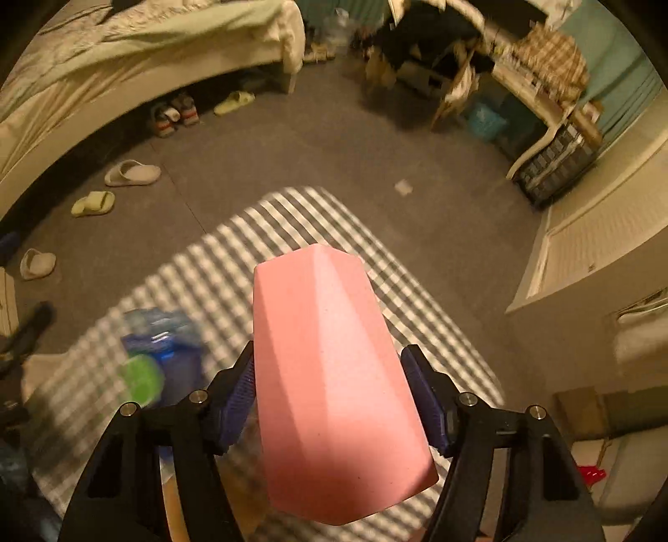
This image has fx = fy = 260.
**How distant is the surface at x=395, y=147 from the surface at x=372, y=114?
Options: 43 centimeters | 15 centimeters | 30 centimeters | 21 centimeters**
30 centimeters

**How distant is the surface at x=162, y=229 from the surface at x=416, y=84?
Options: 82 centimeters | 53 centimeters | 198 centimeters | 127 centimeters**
198 centimeters

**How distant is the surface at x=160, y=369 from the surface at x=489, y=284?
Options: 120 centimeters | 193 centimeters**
120 centimeters

